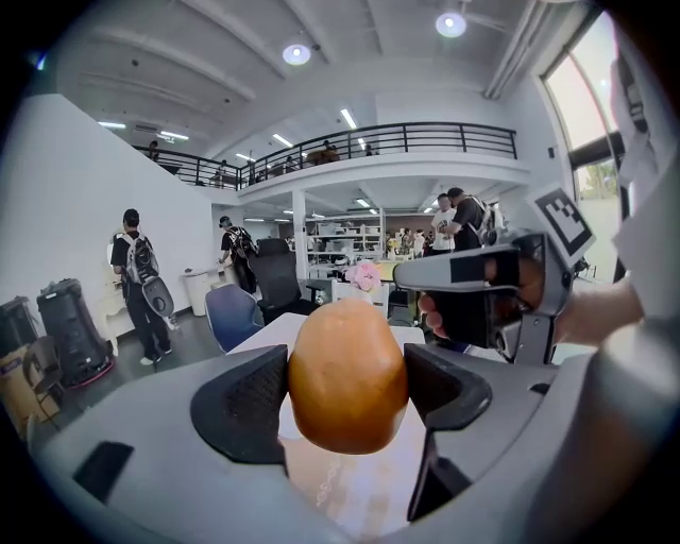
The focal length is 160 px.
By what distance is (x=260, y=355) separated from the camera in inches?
2.60

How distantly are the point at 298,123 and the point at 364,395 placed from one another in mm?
5710

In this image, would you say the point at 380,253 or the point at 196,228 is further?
the point at 380,253

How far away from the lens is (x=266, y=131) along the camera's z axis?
376.1 centimetres

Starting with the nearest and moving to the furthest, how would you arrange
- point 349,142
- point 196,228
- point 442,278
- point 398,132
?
point 442,278 < point 196,228 < point 398,132 < point 349,142

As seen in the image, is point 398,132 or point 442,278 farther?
point 398,132

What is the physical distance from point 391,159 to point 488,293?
11.747 feet

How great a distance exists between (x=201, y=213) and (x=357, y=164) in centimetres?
321.3

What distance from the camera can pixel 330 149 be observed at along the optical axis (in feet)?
11.143

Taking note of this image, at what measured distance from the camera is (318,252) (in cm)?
397.8

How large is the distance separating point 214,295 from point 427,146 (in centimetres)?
427.2

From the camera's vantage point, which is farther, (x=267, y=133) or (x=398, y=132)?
(x=267, y=133)

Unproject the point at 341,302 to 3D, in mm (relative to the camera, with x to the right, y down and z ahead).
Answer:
(-1, 20, 96)

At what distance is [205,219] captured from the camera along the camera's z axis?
2.393 meters

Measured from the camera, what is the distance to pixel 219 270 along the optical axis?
109.65 inches

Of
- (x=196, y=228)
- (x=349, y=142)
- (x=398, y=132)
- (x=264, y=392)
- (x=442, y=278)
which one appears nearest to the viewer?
(x=264, y=392)

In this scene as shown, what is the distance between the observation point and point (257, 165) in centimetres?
417.3

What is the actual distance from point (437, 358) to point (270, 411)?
0.084 meters

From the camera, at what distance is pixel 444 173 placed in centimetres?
256.9

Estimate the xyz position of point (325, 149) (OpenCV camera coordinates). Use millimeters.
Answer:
(-428, -3008, 3432)

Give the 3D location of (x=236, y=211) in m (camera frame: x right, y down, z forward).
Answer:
(-3.640, -1.988, 4.732)

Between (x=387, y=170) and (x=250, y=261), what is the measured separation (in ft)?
9.988

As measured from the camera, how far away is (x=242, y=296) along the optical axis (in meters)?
1.170
